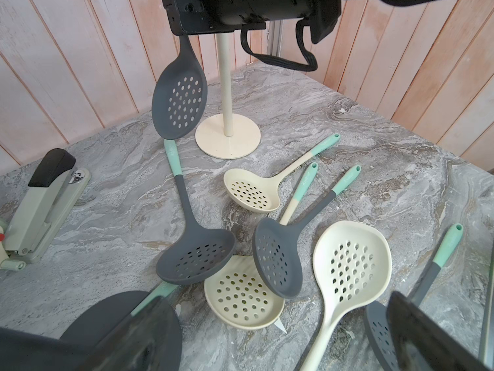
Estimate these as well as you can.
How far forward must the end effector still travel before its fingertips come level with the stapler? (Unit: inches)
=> 6.0
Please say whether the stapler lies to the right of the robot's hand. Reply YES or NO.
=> NO.
